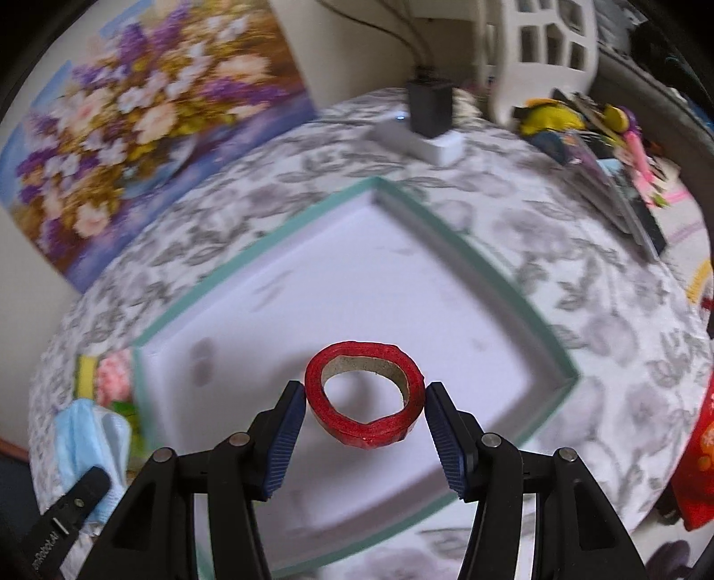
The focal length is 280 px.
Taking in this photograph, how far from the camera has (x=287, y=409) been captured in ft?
0.300

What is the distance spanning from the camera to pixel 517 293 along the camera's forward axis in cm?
15.7

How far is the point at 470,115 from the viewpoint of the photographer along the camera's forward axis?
0.923 ft

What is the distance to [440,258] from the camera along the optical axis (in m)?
0.209

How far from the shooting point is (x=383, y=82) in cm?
42.7

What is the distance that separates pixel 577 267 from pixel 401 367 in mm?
191

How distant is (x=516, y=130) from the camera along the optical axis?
28.4 centimetres

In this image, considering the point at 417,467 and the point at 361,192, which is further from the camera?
the point at 361,192

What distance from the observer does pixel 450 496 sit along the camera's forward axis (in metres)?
0.119

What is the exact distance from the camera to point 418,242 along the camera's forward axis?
0.725ft

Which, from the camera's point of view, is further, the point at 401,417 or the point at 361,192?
the point at 361,192

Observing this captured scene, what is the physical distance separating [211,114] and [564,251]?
19.77 inches

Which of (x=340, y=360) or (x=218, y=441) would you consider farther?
(x=218, y=441)

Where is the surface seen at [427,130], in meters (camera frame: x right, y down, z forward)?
(0.071, -0.199, 0.244)

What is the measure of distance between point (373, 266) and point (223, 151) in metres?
0.357

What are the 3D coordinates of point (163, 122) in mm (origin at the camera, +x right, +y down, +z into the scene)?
(-308, -298, 261)

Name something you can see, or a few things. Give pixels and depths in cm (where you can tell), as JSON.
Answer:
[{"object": "white basket", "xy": [545, 54]}, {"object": "black adapter", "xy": [429, 121], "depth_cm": 23.0}, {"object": "red cloth", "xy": [701, 455]}, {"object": "mask", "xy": [80, 437]}, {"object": "red ring-shaped roll", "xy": [357, 435]}]

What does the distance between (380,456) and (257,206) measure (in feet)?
0.948
